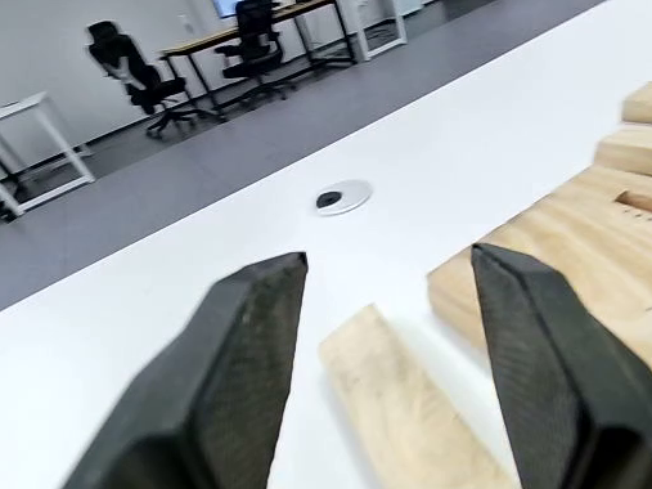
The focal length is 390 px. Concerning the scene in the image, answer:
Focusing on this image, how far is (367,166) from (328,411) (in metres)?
0.28

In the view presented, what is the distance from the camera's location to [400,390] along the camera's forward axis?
6.51 inches

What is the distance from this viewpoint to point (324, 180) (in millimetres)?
415

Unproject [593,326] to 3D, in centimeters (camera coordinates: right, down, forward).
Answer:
(4.2, 1.3, 5.8)

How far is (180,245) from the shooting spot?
0.40 metres

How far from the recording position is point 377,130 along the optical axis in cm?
48.3

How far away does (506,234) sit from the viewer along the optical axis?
0.702 feet

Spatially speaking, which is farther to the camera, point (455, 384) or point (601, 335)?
point (455, 384)

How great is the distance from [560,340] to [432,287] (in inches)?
6.30

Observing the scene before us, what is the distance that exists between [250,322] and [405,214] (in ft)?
0.86

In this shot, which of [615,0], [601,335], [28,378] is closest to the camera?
[601,335]

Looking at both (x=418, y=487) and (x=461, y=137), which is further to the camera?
(x=461, y=137)

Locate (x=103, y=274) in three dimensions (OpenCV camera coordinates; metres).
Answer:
(-0.207, 0.028, 0.392)

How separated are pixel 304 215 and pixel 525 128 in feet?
0.78

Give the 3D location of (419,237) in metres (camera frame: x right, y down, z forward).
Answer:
(0.071, -0.005, 0.285)

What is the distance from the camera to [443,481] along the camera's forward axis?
130mm

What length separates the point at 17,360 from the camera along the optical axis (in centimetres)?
32.1

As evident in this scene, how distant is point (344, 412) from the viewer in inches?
7.32

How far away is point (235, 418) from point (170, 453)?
1.2 centimetres

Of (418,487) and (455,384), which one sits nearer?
(418,487)

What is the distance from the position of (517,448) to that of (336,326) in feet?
0.55

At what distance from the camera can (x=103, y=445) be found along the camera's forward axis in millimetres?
52

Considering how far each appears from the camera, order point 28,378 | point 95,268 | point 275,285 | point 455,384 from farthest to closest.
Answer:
point 95,268
point 28,378
point 455,384
point 275,285
